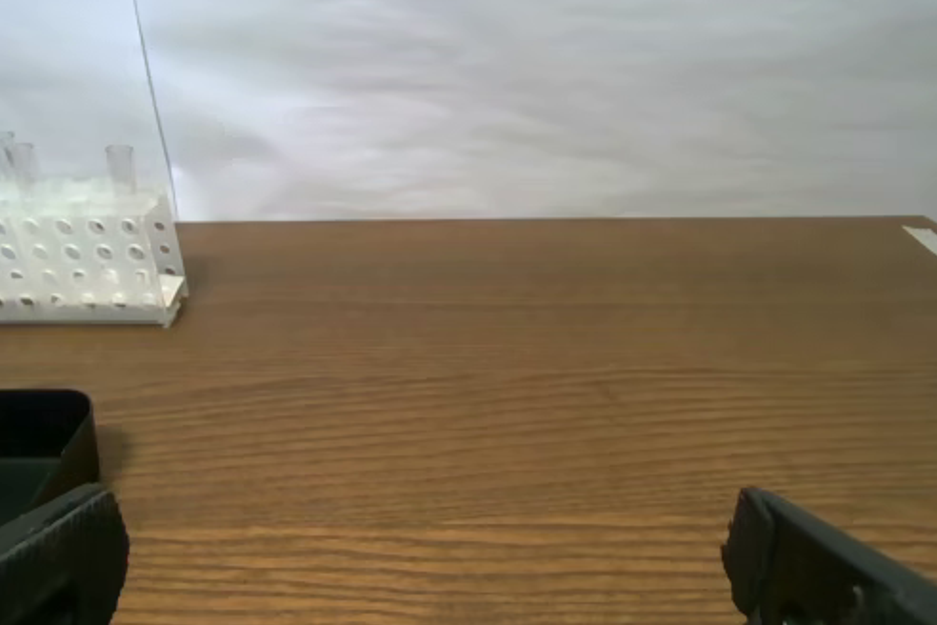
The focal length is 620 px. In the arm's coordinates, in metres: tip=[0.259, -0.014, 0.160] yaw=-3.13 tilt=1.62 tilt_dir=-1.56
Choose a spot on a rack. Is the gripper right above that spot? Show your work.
Rack: at (29, 258)
Spot straight below the gripper: below the image
Offset right in the image ≈ -0.292 m
Offset up in the image ≈ 0.301 m
Image right, in the arm's axes = (cos(yaw), sin(yaw)) = (cos(-3.13), sin(-3.13)) = (-1.000, -0.012)
Image up, in the arm's axes = (-sin(yaw), cos(yaw)) = (0.012, -1.000)
Move = offset right · image right + offset up · image up = -0.292 · (-1.000, -0.012) + 0.301 · (0.012, -1.000) = (0.296, -0.297) m
Target = tip + move = (0.259, -0.014) + (0.296, -0.297) = (0.555, -0.311) m
Distance to move = √(0.296² + (-0.297)²) = 0.419 m
Lined up (within 0.02 m)? 0.419 ≥ 0.02, so no
